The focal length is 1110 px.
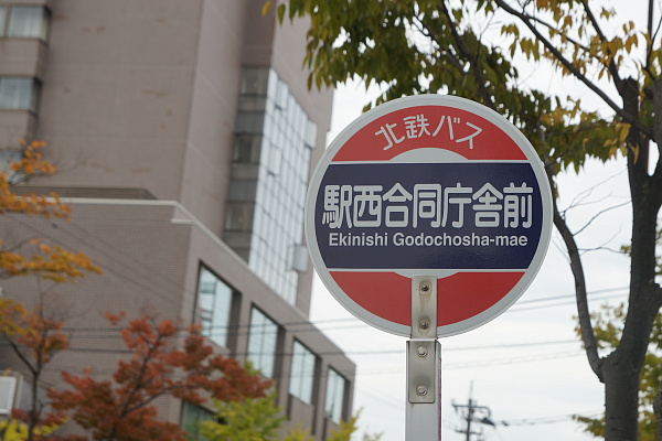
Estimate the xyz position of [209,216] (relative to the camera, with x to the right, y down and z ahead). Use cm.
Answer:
(-424, -13, 3869)

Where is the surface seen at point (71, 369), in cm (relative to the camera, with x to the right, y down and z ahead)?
(-724, 417, 3102)

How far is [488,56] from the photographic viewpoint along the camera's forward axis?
25.0 feet

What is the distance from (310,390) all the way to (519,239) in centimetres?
4198

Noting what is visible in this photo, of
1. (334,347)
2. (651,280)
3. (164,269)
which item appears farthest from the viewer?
(334,347)

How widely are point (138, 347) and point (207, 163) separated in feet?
48.2

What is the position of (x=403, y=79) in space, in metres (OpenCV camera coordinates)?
(0.49, -0.95, 7.49)

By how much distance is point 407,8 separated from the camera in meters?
7.13

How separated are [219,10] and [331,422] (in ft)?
60.8

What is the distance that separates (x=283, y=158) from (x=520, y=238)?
1582 inches

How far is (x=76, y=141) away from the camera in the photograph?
122ft

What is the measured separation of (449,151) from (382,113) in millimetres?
258

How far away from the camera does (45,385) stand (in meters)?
30.5

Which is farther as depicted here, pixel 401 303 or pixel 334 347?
pixel 334 347

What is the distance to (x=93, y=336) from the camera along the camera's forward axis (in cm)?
3095

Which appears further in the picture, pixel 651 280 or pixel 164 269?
pixel 164 269

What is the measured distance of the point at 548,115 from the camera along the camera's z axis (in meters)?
7.47

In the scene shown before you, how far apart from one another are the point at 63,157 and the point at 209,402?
32.7ft

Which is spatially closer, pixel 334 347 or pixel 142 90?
pixel 142 90

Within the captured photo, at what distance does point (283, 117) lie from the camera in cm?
4297

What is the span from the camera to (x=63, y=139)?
3734 centimetres

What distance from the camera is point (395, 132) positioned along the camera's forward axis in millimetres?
3426

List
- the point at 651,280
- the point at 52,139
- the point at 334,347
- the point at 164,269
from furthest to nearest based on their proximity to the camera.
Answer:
the point at 334,347 > the point at 52,139 > the point at 164,269 > the point at 651,280
